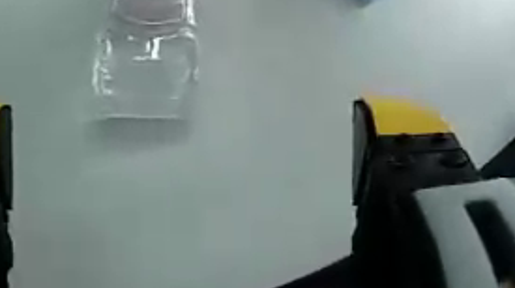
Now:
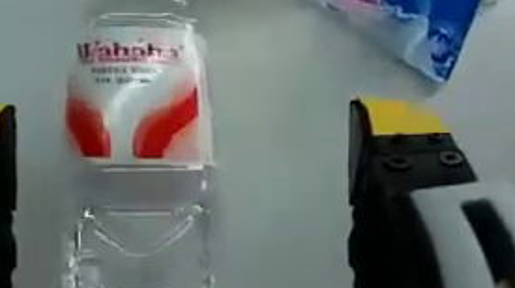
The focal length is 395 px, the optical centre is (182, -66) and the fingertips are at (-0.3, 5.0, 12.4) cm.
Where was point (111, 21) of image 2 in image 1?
out of view
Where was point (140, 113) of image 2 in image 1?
out of view
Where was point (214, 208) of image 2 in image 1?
[198, 49]
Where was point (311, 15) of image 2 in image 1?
out of view
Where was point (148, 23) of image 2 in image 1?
out of view
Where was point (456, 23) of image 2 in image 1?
out of view
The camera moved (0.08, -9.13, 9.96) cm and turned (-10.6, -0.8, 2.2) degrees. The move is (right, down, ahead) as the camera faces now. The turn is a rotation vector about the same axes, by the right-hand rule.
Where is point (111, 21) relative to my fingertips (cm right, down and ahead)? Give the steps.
Same point in image 1: out of view, so can't triangulate
Depth ≈ 13.8 cm
Right of the camera = (x - centre x) · depth / focal length = (111 - 182) · 13.8 / 395 = -2.5 cm
Down from the camera = (y - centre y) · depth / focal length = (21 - (-66)) · 13.8 / 395 = 3.0 cm
From the fingertips = (right, down, depth) - fingertips = (-2.5, 3.0, 13.8) - (-0.3, 5.0, 12.4) = (-2.2, -2.0, 1.4) cm
Between the fingers? no
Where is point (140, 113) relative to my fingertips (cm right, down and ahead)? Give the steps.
Same point in image 1: out of view, so can't triangulate
Depth ≈ 11.5 cm
Right of the camera ≈ -1.3 cm
Down from the camera ≈ 5.6 cm
From the fingertips = (right, down, depth) - fingertips = (-1.3, 5.6, 11.5) - (-0.3, 5.0, 12.4) = (-1.0, 0.6, -0.9) cm
Between the fingers? yes
